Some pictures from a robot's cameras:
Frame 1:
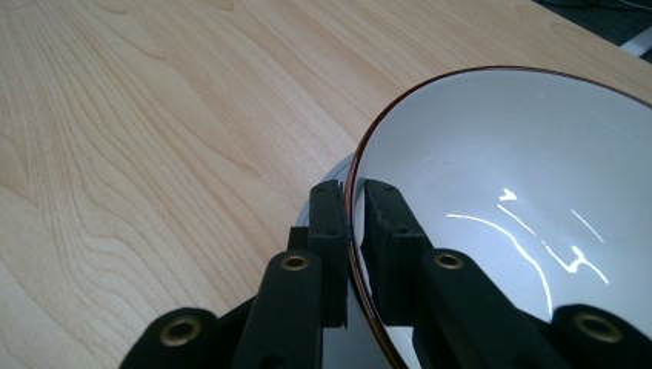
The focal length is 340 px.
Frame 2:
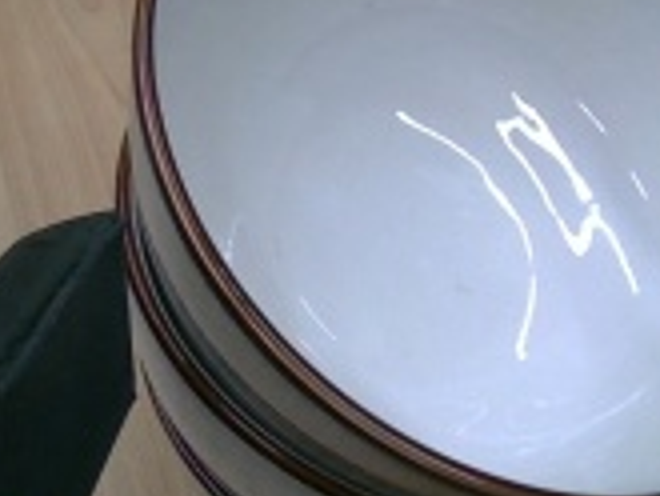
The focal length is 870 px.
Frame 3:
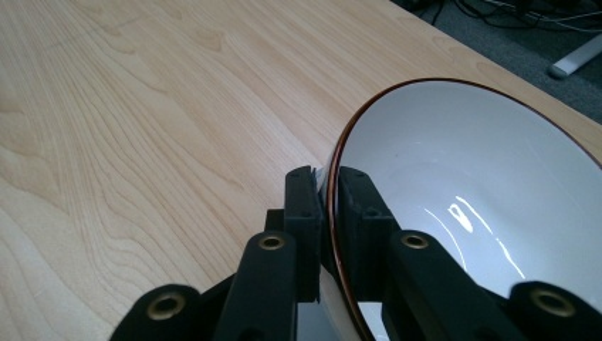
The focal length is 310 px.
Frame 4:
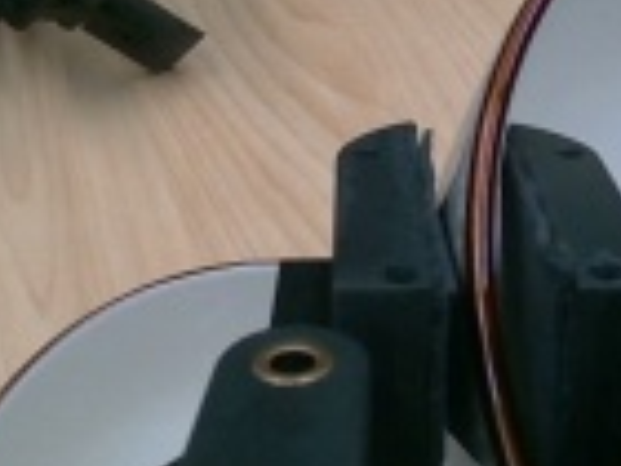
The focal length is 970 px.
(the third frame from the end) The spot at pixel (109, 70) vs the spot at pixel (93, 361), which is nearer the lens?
the spot at pixel (93, 361)
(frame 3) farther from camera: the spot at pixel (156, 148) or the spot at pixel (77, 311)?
the spot at pixel (156, 148)
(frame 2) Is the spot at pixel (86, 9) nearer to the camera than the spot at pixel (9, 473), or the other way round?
the spot at pixel (9, 473)
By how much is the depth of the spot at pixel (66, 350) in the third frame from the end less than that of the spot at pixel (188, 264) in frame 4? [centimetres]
24 cm
